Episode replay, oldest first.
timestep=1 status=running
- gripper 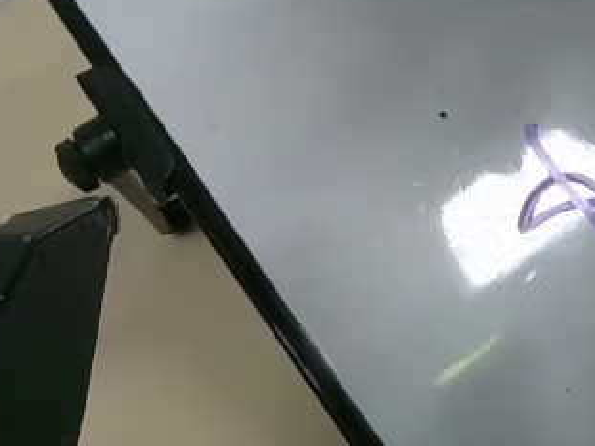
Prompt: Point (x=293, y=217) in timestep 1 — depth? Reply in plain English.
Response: Roughly 0.156 metres from the viewpoint.

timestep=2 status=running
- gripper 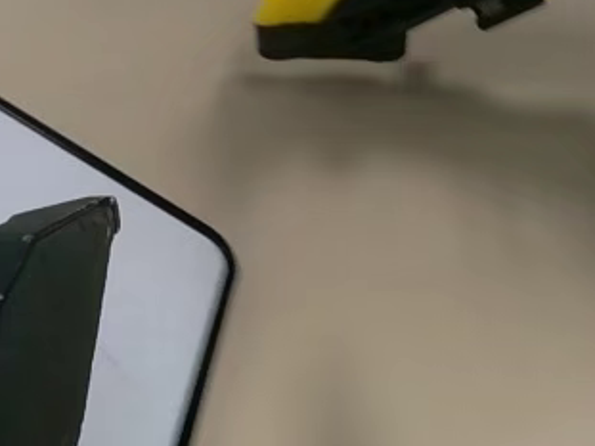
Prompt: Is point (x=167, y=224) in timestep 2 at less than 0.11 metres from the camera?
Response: no

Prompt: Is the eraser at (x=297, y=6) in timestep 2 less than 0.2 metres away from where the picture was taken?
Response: no

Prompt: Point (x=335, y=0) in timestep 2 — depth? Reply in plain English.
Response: 0.316 metres.

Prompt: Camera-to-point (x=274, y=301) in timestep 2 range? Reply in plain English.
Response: Around 0.260 metres.

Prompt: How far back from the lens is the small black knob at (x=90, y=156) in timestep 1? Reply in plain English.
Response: Somewhere near 0.165 metres.

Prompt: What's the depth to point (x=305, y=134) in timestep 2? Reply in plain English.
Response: That's 0.343 metres.

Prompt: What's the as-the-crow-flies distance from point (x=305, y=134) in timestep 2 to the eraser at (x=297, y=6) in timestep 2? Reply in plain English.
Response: Best guess: 0.058 metres.

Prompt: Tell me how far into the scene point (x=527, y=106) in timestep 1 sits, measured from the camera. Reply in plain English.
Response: 0.152 metres, roughly.

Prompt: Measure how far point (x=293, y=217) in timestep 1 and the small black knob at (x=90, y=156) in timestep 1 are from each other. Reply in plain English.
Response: They're about 0.047 metres apart.

